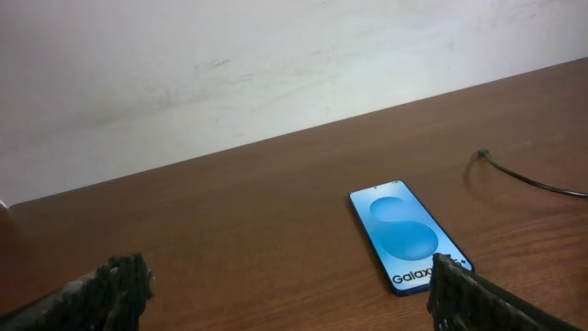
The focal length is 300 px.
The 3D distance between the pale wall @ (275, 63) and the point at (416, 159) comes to thirty-one centimetres.
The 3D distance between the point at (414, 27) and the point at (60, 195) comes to seventy-eight centimetres.
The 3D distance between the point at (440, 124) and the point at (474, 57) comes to twenty-one centimetres.
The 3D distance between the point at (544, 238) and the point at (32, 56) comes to seventy-six centimetres.
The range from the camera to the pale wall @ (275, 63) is fifty-six centimetres.
